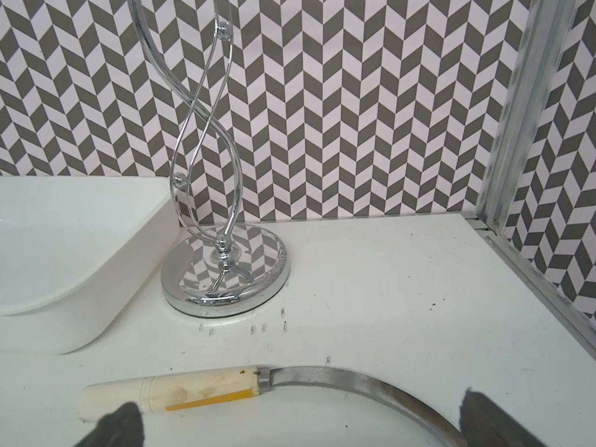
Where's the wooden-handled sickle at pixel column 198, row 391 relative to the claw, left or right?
Pretty sure it's left.
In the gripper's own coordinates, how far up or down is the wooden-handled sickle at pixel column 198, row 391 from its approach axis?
You'd move 0.106 m down.
